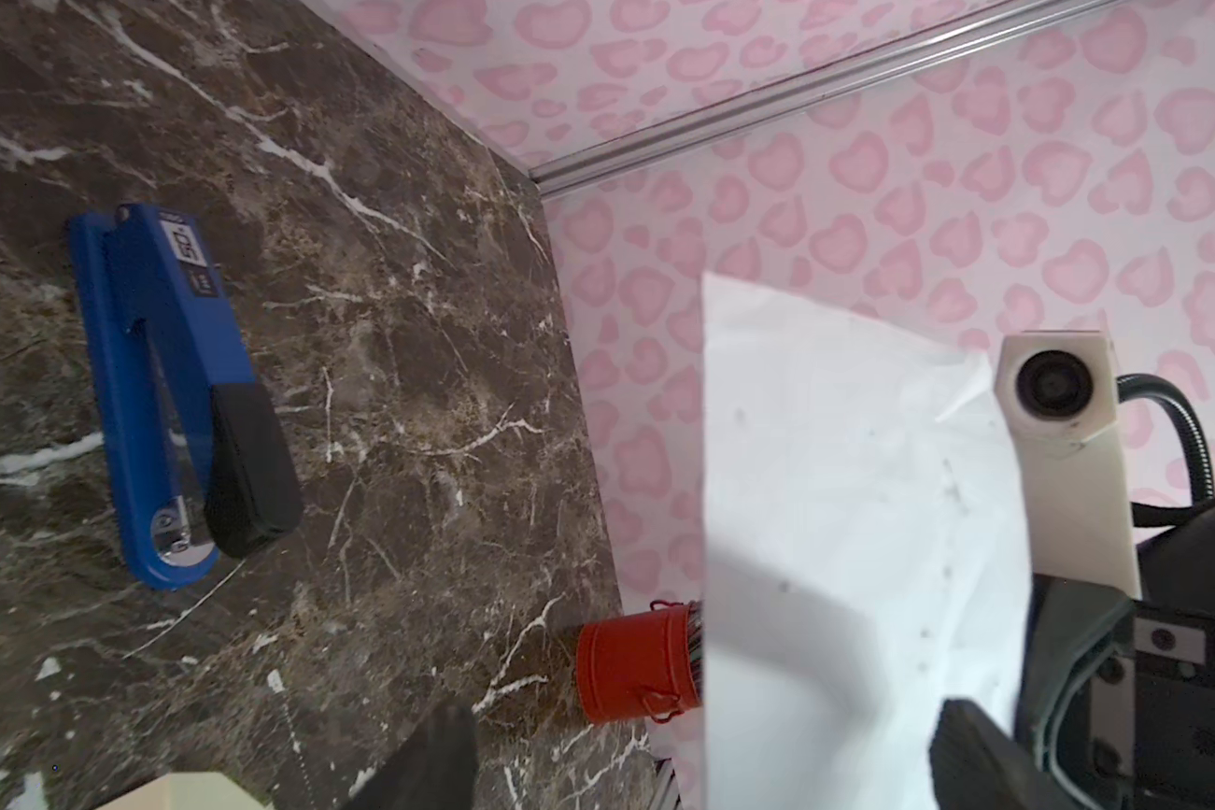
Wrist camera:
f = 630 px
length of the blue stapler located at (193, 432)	14cm.
